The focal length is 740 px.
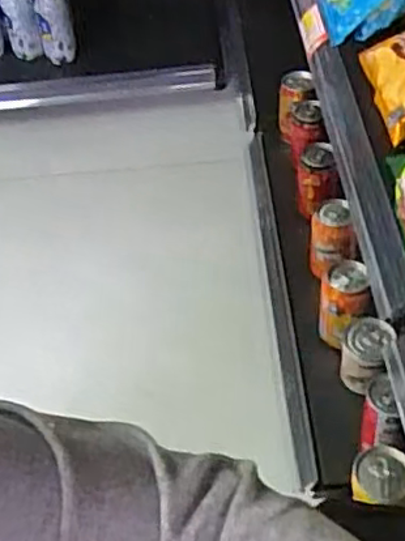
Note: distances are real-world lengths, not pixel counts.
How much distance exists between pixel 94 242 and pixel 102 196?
0.294ft

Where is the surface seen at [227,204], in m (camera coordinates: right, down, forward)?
(0.047, -0.122, 1.353)

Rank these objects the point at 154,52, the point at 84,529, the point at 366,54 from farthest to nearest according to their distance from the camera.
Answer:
1. the point at 154,52
2. the point at 366,54
3. the point at 84,529

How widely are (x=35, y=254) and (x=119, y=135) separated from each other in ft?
0.930

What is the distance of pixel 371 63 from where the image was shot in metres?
0.796

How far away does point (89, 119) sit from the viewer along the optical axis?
4.629 feet

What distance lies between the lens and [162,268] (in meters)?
1.401

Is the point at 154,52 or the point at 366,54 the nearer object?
the point at 366,54

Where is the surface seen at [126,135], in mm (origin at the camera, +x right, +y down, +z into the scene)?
(-146, -259, 1402)

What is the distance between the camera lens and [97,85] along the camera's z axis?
1.387 meters

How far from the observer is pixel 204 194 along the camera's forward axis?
53.85 inches

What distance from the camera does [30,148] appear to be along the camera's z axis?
1432mm

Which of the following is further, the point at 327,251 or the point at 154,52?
the point at 154,52

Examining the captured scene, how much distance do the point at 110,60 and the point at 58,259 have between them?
0.400m

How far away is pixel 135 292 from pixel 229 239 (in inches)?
8.47

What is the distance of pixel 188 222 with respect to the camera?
1.382m

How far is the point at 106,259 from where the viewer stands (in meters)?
1.430

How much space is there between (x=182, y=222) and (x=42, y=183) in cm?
28.4

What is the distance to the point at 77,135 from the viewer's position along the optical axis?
4.637 ft

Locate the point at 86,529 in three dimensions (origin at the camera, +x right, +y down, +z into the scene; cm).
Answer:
(-5.3, 11.8, 35.3)

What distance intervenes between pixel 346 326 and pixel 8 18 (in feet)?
2.984

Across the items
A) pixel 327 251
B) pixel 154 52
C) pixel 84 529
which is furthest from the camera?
pixel 154 52
